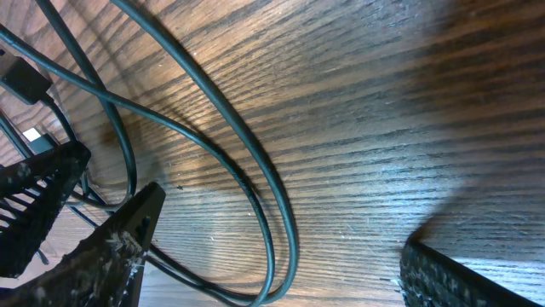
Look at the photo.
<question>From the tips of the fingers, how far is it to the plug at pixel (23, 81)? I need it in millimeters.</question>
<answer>140 mm.</answer>
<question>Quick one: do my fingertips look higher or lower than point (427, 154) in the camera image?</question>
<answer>Lower.</answer>
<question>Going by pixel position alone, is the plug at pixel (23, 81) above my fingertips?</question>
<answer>Yes.</answer>
